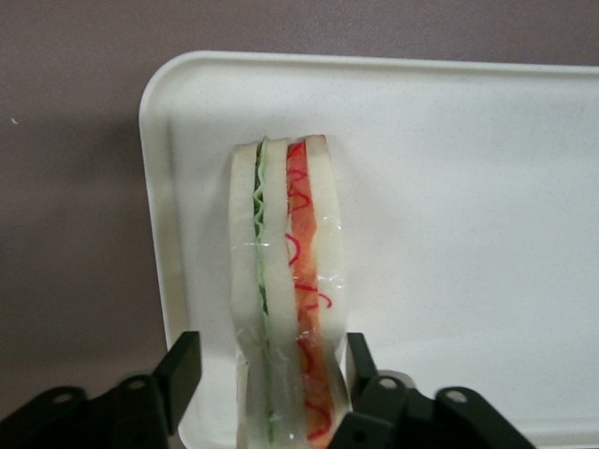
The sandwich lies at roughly 5.5 inches from the camera.
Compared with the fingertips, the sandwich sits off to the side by 0.2 inches right.
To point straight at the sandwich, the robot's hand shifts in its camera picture up.
